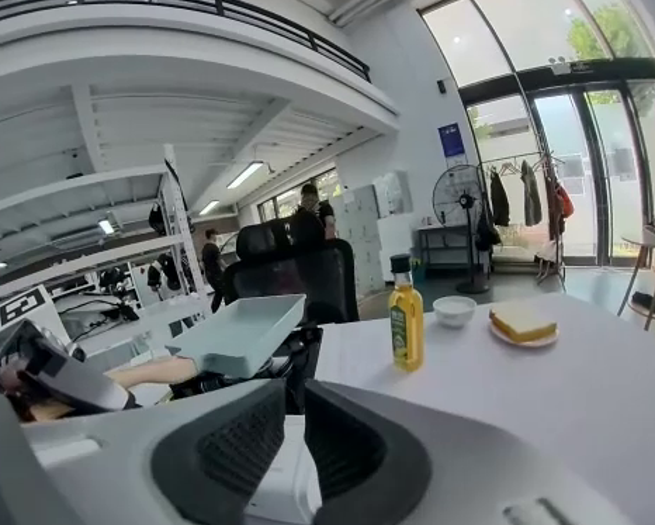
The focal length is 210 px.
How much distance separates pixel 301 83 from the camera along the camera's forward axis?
5.442 ft

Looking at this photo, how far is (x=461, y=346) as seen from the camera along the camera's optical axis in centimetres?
37.9

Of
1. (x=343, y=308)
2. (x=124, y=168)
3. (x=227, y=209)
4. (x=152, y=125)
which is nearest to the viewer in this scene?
(x=343, y=308)

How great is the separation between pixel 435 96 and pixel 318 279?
3.707 meters

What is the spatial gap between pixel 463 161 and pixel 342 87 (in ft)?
6.517

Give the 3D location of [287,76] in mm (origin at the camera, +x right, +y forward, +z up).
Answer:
(-295, 1540, 1655)

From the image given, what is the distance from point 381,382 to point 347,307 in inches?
18.38

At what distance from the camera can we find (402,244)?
10.536 ft

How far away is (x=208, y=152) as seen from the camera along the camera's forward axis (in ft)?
9.417

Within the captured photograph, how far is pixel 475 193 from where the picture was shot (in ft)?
9.061

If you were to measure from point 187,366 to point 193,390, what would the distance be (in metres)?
0.065

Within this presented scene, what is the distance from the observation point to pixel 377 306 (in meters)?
2.890

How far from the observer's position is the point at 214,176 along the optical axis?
137.74 inches

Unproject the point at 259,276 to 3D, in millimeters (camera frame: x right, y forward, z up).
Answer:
(-263, 790, -54)

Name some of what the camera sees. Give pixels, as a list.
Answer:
- pan [236, 335]

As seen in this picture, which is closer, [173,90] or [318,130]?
[173,90]

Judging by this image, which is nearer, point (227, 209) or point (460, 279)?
point (460, 279)

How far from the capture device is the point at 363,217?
364.0 centimetres
